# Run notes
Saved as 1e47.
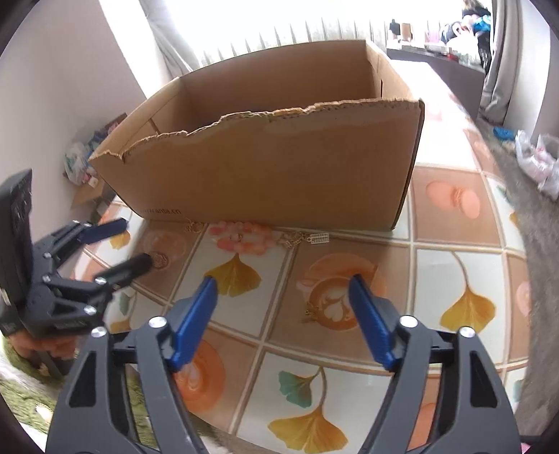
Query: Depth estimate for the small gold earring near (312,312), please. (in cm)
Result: 14.8 cm
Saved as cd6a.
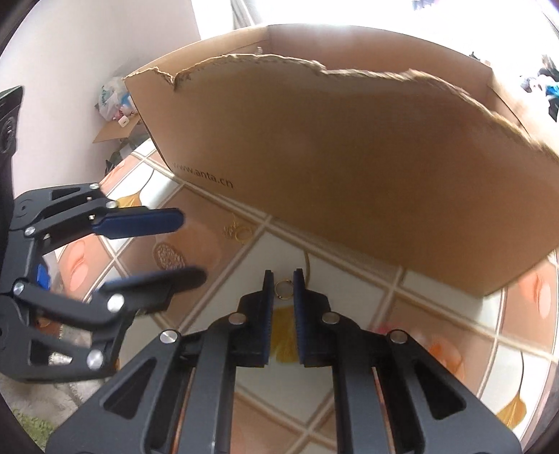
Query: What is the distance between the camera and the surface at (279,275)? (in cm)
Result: 13.1 cm
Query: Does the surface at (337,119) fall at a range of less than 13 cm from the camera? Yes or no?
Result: yes
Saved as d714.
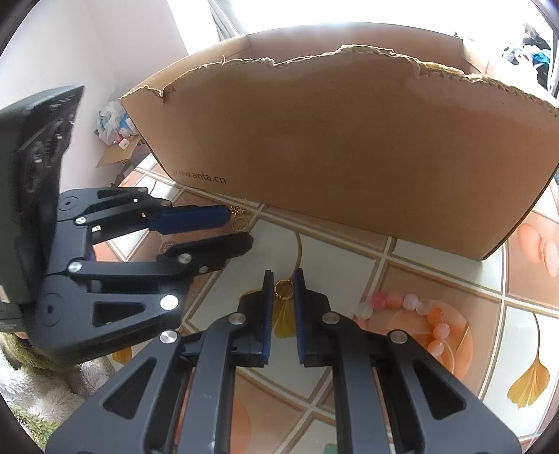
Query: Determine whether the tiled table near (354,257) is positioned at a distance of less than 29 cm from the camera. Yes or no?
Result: yes
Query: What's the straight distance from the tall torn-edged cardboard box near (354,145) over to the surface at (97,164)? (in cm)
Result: 127.4 cm
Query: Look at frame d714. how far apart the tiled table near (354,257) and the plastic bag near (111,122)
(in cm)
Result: 121.8 cm
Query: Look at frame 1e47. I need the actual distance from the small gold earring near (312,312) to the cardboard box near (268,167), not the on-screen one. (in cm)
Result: 10.4 cm
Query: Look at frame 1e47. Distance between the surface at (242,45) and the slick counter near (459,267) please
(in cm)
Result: 237.9 cm
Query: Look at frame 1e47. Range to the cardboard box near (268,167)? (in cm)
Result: 13.5 cm
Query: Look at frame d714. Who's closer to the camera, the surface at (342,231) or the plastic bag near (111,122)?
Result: the surface at (342,231)
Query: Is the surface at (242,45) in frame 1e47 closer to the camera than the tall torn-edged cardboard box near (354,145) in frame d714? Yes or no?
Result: no
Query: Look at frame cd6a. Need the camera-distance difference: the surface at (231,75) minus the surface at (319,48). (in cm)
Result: -13.3 cm
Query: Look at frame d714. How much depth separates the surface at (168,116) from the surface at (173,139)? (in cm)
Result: 2.3 cm
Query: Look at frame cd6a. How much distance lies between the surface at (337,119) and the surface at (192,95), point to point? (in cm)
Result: 7.5 cm
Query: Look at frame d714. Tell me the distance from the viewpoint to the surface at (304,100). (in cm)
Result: 8.1 cm
